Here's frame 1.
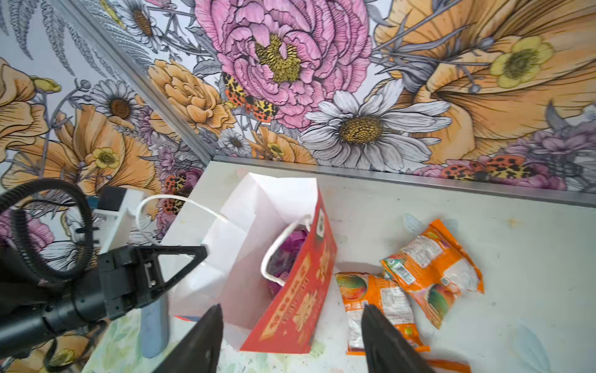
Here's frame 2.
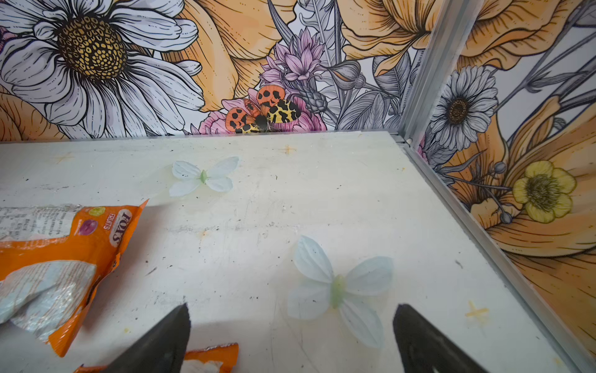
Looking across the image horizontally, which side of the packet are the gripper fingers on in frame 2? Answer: right
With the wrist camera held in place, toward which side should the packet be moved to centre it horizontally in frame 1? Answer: left
